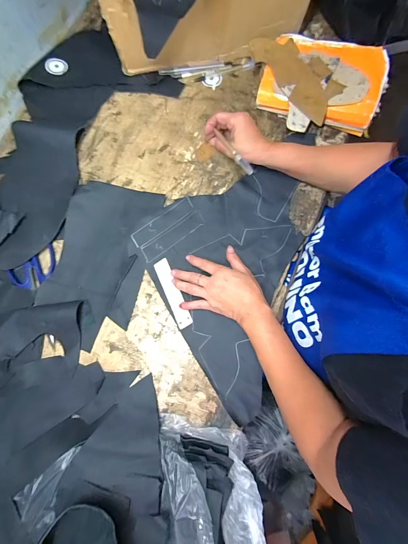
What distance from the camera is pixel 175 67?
504 mm

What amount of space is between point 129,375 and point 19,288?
232 millimetres

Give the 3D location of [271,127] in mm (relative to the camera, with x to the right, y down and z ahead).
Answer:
(127, -272, 476)

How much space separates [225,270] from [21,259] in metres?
0.348

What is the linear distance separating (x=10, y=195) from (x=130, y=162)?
0.738ft

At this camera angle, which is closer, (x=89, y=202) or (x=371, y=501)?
(x=371, y=501)

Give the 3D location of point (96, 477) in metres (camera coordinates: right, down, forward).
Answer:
(-0.136, 0.261, 0.321)

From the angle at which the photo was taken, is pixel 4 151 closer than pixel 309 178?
No

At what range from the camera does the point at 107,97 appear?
506 mm

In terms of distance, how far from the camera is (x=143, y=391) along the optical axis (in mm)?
389

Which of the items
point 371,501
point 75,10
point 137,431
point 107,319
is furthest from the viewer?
point 75,10

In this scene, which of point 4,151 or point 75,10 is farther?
point 75,10

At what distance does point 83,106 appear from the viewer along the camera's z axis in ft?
1.650

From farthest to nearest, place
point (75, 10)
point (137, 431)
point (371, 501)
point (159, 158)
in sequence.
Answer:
point (75, 10), point (159, 158), point (137, 431), point (371, 501)

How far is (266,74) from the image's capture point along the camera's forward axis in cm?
45.8

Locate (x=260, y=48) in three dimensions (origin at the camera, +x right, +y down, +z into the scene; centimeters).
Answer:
(10.3, -40.7, 46.0)

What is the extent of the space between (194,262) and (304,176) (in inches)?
9.27

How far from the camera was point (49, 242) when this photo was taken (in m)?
0.442

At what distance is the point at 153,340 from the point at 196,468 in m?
0.182

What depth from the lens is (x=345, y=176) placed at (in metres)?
0.399

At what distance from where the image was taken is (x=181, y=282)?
40.1cm

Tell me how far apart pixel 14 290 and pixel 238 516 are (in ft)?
1.585

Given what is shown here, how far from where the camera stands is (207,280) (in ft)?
1.277
